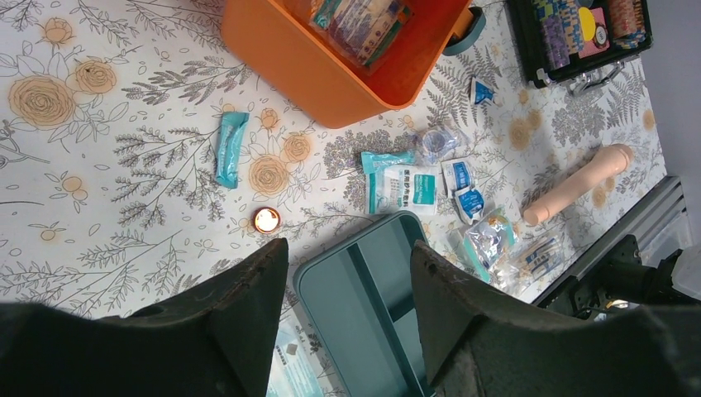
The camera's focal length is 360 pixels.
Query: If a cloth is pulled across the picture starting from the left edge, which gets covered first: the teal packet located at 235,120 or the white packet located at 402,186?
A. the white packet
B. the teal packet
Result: B. the teal packet
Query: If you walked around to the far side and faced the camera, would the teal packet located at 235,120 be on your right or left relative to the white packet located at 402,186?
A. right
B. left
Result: A. right
